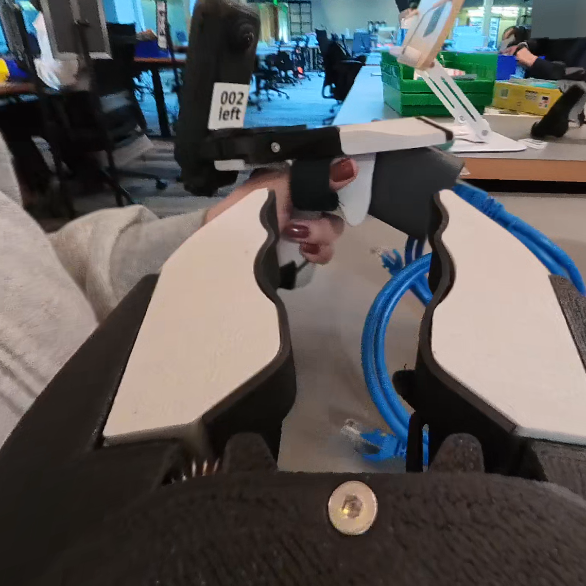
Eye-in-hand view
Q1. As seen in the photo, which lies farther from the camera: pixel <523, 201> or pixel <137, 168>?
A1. pixel <137, 168>

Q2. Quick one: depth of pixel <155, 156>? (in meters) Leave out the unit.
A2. 3.51

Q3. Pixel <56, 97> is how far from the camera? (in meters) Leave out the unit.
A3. 2.07

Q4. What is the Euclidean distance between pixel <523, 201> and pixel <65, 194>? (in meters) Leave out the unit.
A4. 2.19

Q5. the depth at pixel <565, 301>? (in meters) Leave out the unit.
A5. 0.08

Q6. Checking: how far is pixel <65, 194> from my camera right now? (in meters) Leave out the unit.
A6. 2.15

